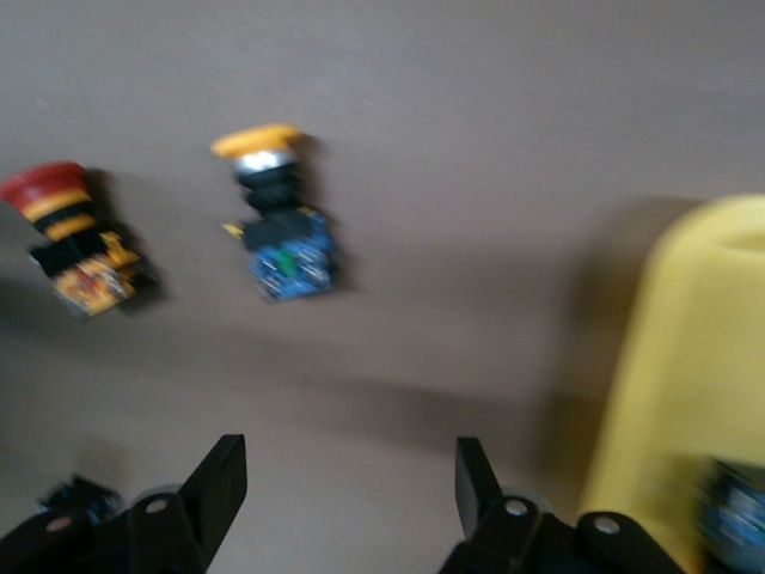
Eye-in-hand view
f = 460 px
Input: Tell me the sideways offset of the yellow button at x=276, y=214 relative to the end effector. Report lengths in cm. No need to be exact. Tell me briefly.
Output: My estimate is 4 cm left.
Input: Looking at the image, is the tray at x=681, y=396 situated on the gripper's left or right? Tell me briefly.
Output: For the tray at x=681, y=396, it's right.
Input: How far ahead, along the approach direction, is the tray at x=681, y=396 from the gripper fingers? Report lengths in cm. No need to be exact. Tell me briefly.
Output: That'd be 6 cm.
Input: The yellow button at x=276, y=214: how far in front of the fingers, along the direction the hand points? Report lengths in cm. No need to be exact. Tell me briefly.
Output: 6 cm forward.
